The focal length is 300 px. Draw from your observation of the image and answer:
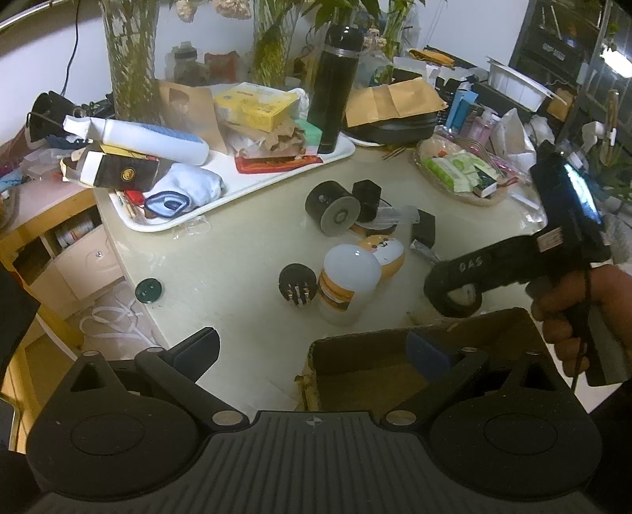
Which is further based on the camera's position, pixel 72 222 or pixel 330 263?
pixel 72 222

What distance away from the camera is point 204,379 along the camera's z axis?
230mm

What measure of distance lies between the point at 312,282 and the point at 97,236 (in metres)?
0.598

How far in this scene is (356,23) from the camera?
457mm

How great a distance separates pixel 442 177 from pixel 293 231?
0.318 meters

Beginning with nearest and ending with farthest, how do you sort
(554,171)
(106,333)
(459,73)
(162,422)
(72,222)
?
1. (162,422)
2. (554,171)
3. (72,222)
4. (106,333)
5. (459,73)

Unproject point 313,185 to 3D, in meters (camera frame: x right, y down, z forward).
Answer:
(0.000, -0.120, 0.442)

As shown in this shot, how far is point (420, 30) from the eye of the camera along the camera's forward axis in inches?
43.27

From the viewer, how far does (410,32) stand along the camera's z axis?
1.091m

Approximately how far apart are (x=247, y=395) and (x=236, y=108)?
1.202 ft

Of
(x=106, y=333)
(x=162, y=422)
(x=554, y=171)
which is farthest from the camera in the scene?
(x=106, y=333)

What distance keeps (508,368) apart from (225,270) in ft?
0.936

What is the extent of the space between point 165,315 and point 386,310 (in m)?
0.233

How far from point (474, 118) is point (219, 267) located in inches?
30.22

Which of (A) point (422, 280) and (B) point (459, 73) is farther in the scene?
(B) point (459, 73)

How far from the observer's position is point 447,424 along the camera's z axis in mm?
54

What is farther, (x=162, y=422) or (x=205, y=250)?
(x=205, y=250)

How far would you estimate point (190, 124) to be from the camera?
39.6 centimetres

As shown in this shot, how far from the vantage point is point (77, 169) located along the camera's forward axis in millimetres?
265

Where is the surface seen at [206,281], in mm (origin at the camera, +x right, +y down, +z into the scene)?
(-113, 19, 297)

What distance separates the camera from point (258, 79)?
0.462 meters

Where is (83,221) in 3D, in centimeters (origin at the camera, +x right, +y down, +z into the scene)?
(-56.1, -10.2, 55.1)

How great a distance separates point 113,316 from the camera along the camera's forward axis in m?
0.666
